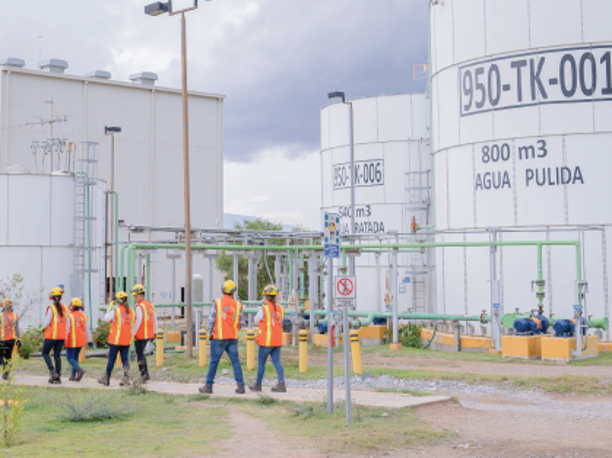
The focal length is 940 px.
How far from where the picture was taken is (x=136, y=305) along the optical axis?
1731cm

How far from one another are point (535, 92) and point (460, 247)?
5.13 meters

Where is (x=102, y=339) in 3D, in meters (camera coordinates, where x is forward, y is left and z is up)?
(28.03, 6.05, -3.29)

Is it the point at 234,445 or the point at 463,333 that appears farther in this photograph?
the point at 463,333

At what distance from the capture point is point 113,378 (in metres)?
18.6

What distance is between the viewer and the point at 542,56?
27.4m

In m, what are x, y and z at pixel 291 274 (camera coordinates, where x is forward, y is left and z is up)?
(30.41, 0.49, -1.46)

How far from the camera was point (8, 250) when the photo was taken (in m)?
30.1

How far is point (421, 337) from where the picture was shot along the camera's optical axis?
1137 inches

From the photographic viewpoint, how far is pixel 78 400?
14.6m

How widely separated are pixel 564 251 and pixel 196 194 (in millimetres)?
36319

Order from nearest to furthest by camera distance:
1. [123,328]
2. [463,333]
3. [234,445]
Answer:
1. [234,445]
2. [123,328]
3. [463,333]

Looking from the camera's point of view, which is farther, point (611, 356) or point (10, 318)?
point (611, 356)

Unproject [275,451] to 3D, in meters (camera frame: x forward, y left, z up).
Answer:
(11.02, 0.36, -2.54)

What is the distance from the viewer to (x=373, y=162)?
44.9 meters

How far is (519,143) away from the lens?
2779 cm

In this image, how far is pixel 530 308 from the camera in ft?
90.6

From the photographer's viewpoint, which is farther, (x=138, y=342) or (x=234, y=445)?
(x=138, y=342)

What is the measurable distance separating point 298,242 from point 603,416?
19.8 meters

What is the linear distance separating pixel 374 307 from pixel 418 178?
592 cm

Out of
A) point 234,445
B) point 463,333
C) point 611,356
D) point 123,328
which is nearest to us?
point 234,445

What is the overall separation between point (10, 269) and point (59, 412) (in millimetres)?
17684

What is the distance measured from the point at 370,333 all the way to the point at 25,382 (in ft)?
48.4
